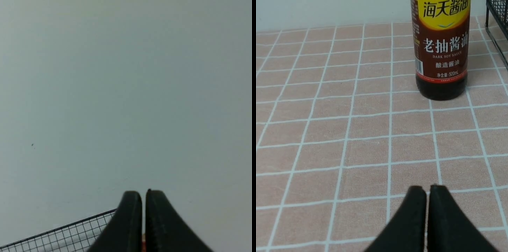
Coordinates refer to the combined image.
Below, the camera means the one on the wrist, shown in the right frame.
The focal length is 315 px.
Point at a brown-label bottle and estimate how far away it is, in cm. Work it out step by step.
Position in the image: (440, 52)
Edges: (414, 50), (468, 50)
Apparent span = 468 − 414 = 54 px
True span ≈ 6.3 cm
Depth = focal length × true span / apparent span = 315 × 6.3 / 54 = 36.8 cm
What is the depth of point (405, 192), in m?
0.30
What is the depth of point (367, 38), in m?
0.54
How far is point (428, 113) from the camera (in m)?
0.39
